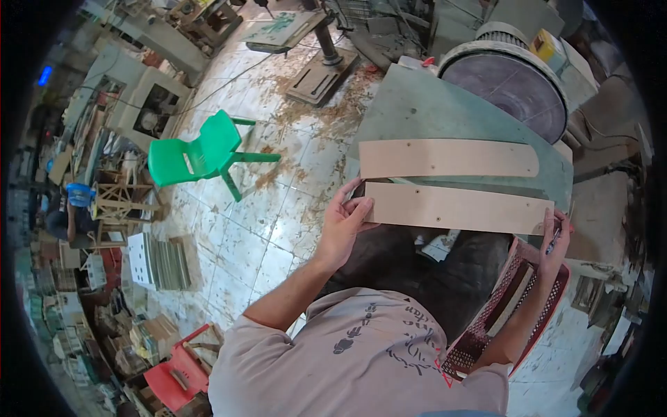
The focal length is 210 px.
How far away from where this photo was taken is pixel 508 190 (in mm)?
299

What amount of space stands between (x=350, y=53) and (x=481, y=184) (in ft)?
3.72

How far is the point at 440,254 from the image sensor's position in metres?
0.86

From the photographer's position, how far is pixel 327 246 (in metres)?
0.32

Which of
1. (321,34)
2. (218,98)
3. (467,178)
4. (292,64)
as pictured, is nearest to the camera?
(467,178)

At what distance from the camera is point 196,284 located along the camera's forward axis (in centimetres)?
117.6

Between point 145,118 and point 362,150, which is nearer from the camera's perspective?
point 362,150

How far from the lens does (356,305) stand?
1.229ft

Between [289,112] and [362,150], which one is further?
[289,112]

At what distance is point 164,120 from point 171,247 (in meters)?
1.11

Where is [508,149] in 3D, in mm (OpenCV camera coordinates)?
(334, -122, 296)

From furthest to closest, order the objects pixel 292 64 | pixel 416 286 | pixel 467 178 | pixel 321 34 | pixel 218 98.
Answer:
pixel 218 98, pixel 292 64, pixel 321 34, pixel 416 286, pixel 467 178

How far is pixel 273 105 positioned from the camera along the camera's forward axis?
1.13 metres

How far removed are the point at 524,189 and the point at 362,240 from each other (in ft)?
1.23

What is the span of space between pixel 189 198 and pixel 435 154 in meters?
1.49

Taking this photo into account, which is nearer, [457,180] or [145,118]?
[457,180]

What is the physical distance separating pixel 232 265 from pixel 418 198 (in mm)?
1116

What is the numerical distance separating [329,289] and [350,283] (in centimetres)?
5.0

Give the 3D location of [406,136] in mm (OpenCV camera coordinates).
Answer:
(126, -137, 348)

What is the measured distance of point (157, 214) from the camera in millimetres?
1311

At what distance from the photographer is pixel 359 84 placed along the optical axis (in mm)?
1009

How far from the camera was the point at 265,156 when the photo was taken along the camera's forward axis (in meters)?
1.04

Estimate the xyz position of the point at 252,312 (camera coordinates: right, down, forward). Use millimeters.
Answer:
(-146, 176, 331)
